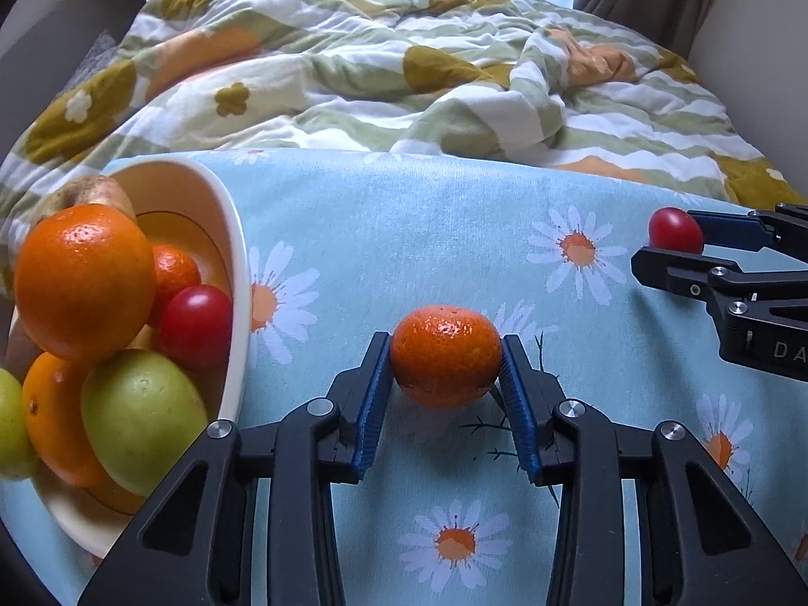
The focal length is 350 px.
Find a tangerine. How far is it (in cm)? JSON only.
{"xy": [445, 356], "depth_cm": 9.9}
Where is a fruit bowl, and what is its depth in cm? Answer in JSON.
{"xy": [239, 271], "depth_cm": 10.5}
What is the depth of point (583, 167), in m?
0.422
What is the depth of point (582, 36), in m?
0.734
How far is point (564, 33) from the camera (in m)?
0.615
